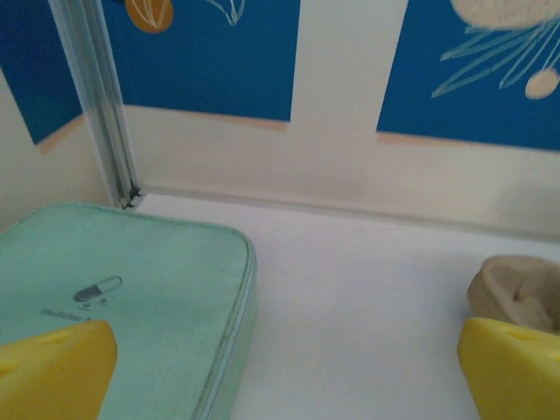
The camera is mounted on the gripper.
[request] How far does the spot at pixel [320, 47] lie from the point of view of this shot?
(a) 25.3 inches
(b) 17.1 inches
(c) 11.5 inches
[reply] (b)
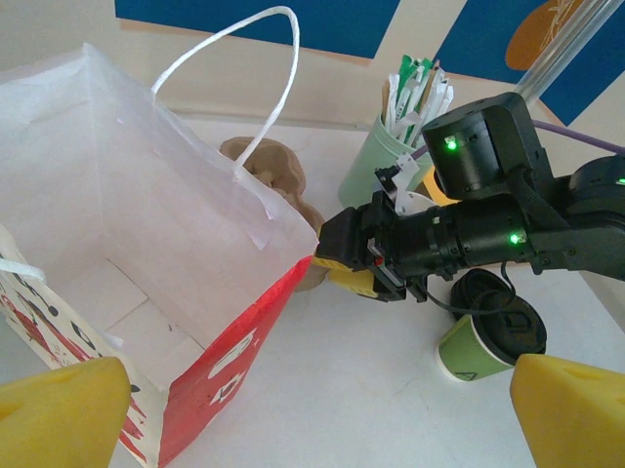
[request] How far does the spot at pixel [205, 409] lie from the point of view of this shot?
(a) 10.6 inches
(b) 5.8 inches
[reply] (a)
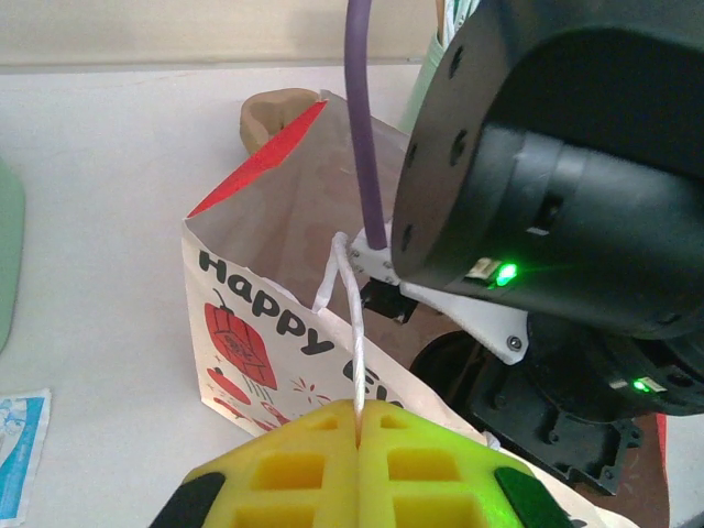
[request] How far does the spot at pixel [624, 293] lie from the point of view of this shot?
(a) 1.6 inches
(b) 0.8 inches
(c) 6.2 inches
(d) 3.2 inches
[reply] (d)
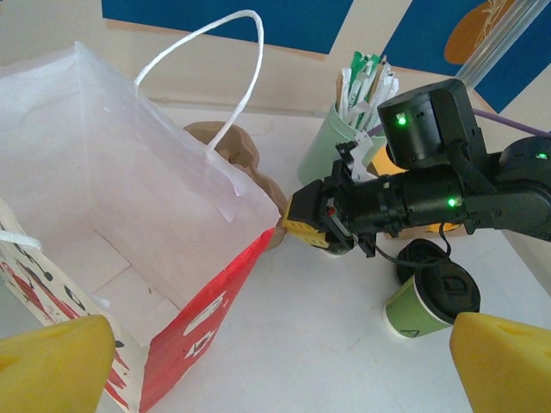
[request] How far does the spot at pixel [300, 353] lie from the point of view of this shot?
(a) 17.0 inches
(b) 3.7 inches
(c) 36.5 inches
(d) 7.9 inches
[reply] (a)
